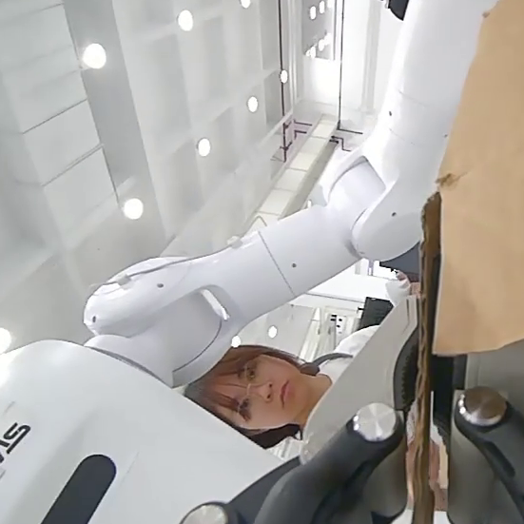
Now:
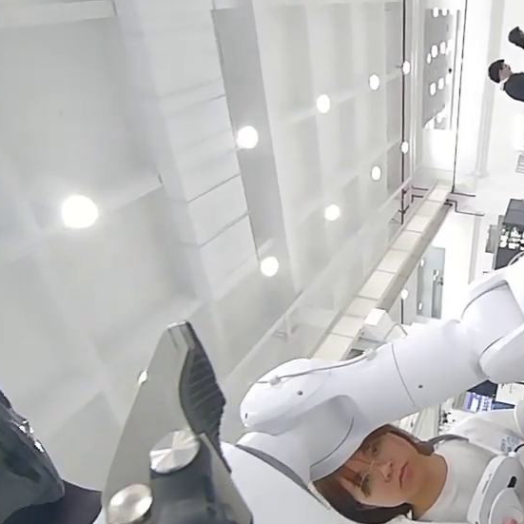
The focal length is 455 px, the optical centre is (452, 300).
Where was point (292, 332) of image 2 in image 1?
hidden
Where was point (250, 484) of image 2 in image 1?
[96, 373]
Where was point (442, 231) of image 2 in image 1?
[330, 169]
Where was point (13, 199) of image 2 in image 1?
out of view
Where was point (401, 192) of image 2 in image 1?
[282, 127]
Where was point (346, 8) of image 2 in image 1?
out of view
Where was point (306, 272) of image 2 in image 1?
[178, 215]
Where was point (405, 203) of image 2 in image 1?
[287, 138]
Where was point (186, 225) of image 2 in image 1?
[24, 161]
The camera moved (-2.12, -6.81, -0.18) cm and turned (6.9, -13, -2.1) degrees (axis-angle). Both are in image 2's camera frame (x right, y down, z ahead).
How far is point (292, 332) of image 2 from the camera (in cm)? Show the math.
Match in image 1: hidden, so can't triangulate
Estimated depth ≈ 580.3 cm
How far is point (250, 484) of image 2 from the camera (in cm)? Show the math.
Match in image 1: (96, 373)
Lens distortion: too large to triangulate
Estimated depth ≈ 39.0 cm
